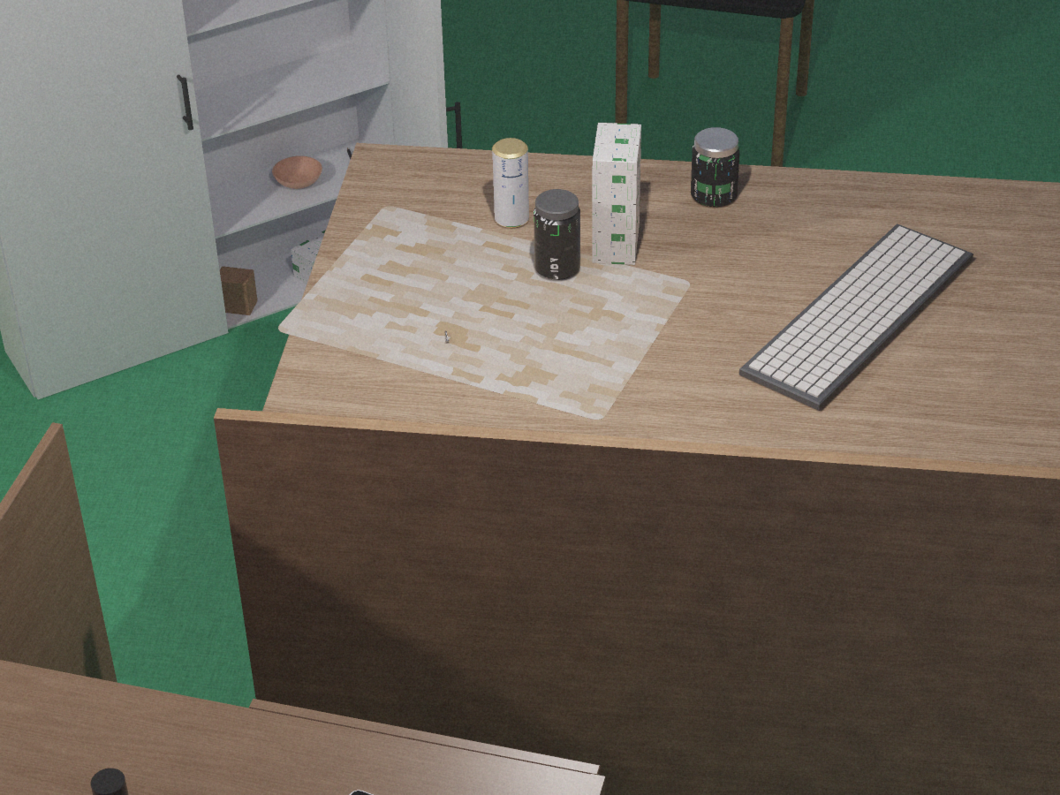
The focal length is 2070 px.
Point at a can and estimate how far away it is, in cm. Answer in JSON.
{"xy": [511, 183], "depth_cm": 310.9}
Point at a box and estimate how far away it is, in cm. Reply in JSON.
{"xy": [616, 193], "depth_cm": 301.0}
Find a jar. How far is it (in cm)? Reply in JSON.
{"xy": [715, 167], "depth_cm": 314.8}
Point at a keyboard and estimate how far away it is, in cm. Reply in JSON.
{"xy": [856, 316], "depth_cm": 295.7}
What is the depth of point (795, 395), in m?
2.836
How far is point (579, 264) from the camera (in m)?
3.065
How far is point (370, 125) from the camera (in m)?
4.551
